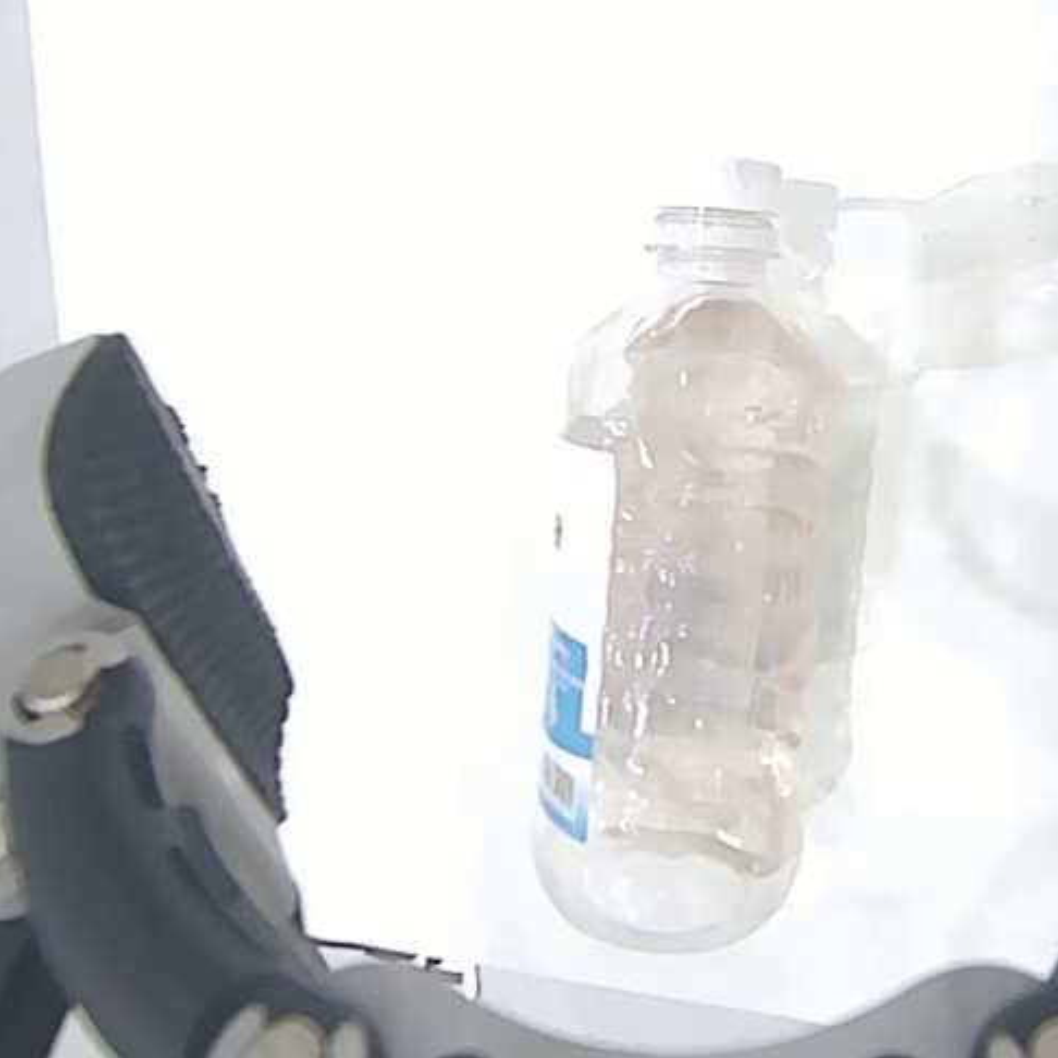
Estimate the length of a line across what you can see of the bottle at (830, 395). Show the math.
Actual span ≈ 15.4 cm
Endpoints: (820, 184), (848, 767)
Span in pixels = √((848 − 820)² + (767 − 184)²) = 584 px
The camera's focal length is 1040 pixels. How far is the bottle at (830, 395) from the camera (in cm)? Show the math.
Distance = focal length × actual span / span in pixels = 1040 × 15.4 / 584 = 27.4 cm
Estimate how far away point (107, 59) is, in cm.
33.2
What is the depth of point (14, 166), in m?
1.172
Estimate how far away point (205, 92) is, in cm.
32.2
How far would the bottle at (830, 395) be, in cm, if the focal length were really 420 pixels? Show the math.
Distance = focal length × actual span / span in pixels = 420 × 15.4 / 584 = 11.1 cm
